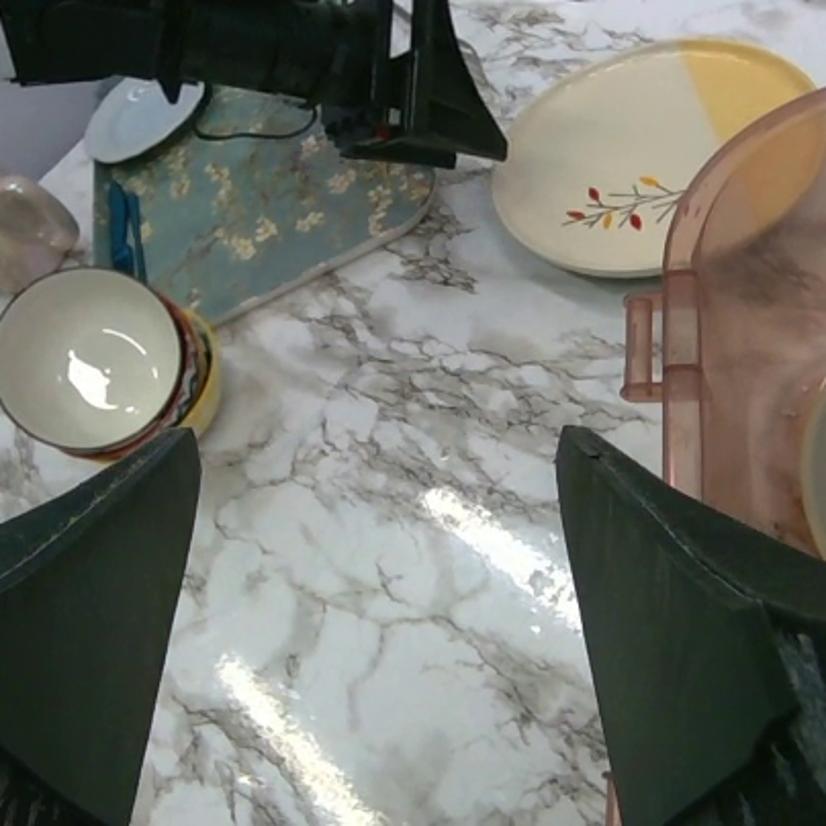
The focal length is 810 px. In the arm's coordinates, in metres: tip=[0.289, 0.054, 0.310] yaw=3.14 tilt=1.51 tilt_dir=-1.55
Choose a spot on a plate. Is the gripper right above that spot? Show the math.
Plate: pixel (614, 142)
Going straight down, the gripper lands at: (619, 733)
Gap right in the image: about 0.061 m
Gap up in the image: about 0.350 m
Image right, in the arm's axes = (cos(yaw), sin(yaw)) = (cos(3.14), sin(3.14)) = (-1.000, 0.002)
Image up, in the arm's axes = (-sin(yaw), cos(yaw)) = (-0.002, -1.000)
Move = gap right * image right + gap up * image up = 0.061 * (-1.000, 0.002) + 0.350 * (-0.002, -1.000) = (-0.062, -0.350) m
New position = tip + move = (0.289, 0.054) + (-0.062, -0.350) = (0.227, -0.296) m
Length of the move = sqrt((-0.062)^2 + (-0.350)^2) = 0.355 m
Lined up (within 0.02 m)? 0.355 >= 0.02, so no
